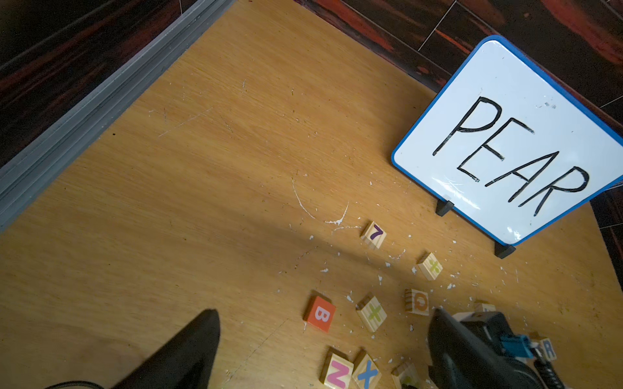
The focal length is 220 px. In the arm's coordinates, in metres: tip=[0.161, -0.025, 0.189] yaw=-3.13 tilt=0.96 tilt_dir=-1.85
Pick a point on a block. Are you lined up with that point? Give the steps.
Block: at (321, 312)
Spot straight below the gripper: (255, 308)
Gap right in the picture ≈ 0.078 m
Gap up in the picture ≈ -0.005 m
Picture right, in the arm's axes = (cos(yaw), sin(yaw)) = (cos(-3.13), sin(-3.13)) = (-1.000, -0.012)
Picture up, in the arm's axes = (-sin(yaw), cos(yaw)) = (0.012, -1.000)
Move = gap right × picture right + gap up × picture up = 0.078 × (-1.000, -0.012) + (-0.005) × (0.012, -1.000) = (-0.078, 0.004) m
New position = tip + move = (0.161, -0.025) + (-0.078, 0.004) = (0.083, -0.021) m
Length of the move = √((-0.078)² + 0.004²) = 0.078 m
Lined up (within 0.02 m)? 0.078 ≥ 0.02, so no
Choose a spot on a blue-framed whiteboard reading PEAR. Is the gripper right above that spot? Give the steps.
Blue-framed whiteboard reading PEAR: at (507, 149)
Spot straight below the gripper: (255, 308)
Gap right in the picture ≈ 0.360 m
Gap up in the picture ≈ 0.216 m
Picture right, in the arm's axes = (cos(yaw), sin(yaw)) = (cos(-3.13), sin(-3.13)) = (-1.000, -0.012)
Picture up, in the arm's axes = (-sin(yaw), cos(yaw)) = (0.012, -1.000)
Move = gap right × picture right + gap up × picture up = 0.360 × (-1.000, -0.012) + 0.216 × (0.012, -1.000) = (-0.357, -0.220) m
New position = tip + move = (0.161, -0.025) + (-0.357, -0.220) = (-0.196, -0.245) m
Length of the move = √((-0.357)² + (-0.220)²) = 0.419 m
Lined up (within 0.02 m)? 0.419 ≥ 0.02, so no
